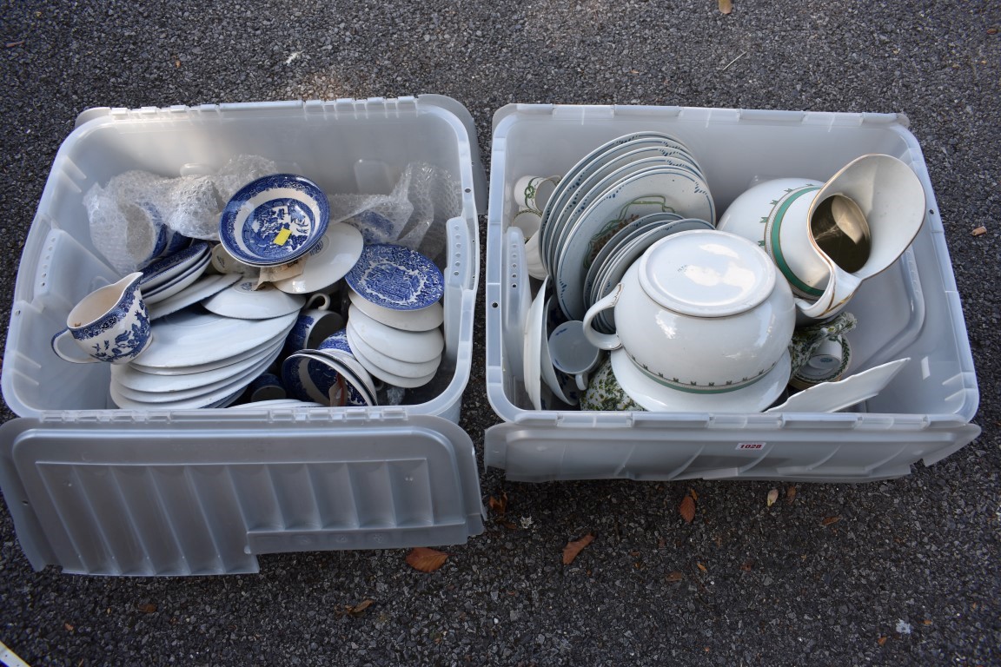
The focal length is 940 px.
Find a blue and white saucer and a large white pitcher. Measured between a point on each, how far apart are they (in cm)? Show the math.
Blue and white saucer: at (275, 220), depth ≈ 123.3 cm
Large white pitcher: at (833, 228), depth ≈ 108.6 cm
Difference across the image ≈ 68.2 cm
Depth difference = 123.3 − 108.6 = 14.7 cm
Straight-line distance = √(difference across the image² + depth difference²) = √(68.2² + 14.7²) = 69.8 cm
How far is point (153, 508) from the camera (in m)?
1.072
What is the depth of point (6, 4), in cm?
165.0
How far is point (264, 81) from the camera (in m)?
1.565
